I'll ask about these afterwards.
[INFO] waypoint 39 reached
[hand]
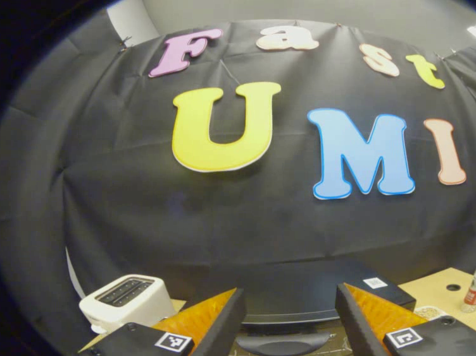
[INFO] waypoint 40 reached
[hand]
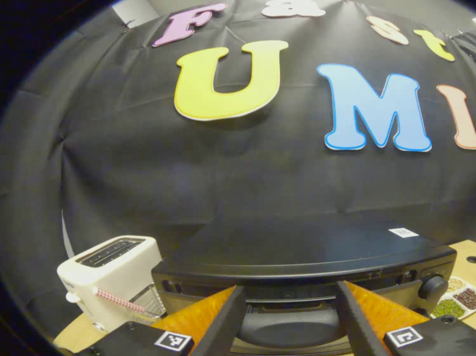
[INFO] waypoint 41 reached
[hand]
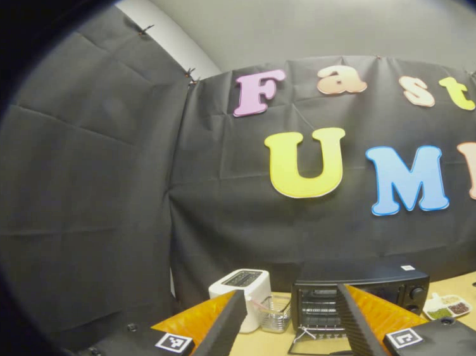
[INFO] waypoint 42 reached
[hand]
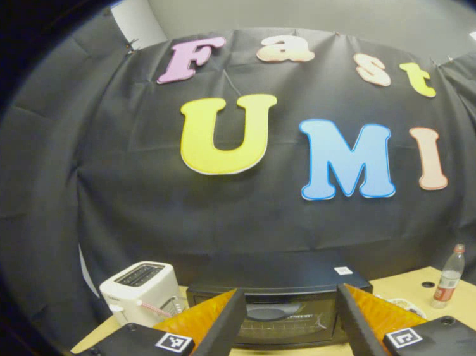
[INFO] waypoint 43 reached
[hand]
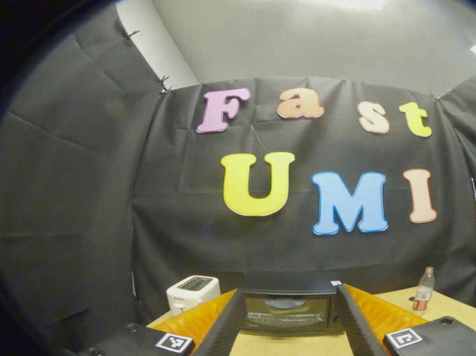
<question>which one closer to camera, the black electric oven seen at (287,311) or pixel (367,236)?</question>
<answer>The black electric oven seen at (287,311)</answer>
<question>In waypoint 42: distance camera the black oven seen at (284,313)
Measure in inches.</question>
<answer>Approx. 10.4 inches</answer>
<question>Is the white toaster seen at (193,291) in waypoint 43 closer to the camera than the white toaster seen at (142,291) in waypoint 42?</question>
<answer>No</answer>
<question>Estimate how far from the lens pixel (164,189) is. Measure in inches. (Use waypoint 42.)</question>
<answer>Approx. 27.0 inches</answer>
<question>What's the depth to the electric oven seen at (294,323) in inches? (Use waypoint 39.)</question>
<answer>Approx. 7.3 inches</answer>
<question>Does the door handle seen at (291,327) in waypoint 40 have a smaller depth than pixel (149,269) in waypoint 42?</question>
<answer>Yes</answer>
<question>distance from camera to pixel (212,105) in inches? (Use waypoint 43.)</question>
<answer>Approx. 49.2 inches</answer>
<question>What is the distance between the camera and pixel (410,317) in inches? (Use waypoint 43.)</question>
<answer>Approx. 2.1 inches</answer>
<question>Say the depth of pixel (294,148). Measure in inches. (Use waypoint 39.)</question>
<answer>Approx. 22.2 inches</answer>
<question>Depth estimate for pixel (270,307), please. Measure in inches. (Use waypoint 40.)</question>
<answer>Approx. 5.7 inches</answer>
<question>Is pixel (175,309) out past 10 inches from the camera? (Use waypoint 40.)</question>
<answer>No</answer>
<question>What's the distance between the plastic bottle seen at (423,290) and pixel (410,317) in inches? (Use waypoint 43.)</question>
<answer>Approx. 28.1 inches</answer>
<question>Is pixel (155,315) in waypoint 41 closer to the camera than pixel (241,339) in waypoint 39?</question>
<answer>No</answer>
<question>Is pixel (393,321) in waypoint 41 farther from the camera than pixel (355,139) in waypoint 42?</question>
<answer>No</answer>
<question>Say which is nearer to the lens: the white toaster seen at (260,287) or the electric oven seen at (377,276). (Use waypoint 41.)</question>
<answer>The electric oven</answer>
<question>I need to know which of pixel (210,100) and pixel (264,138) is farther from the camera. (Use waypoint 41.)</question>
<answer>Pixel (210,100)</answer>
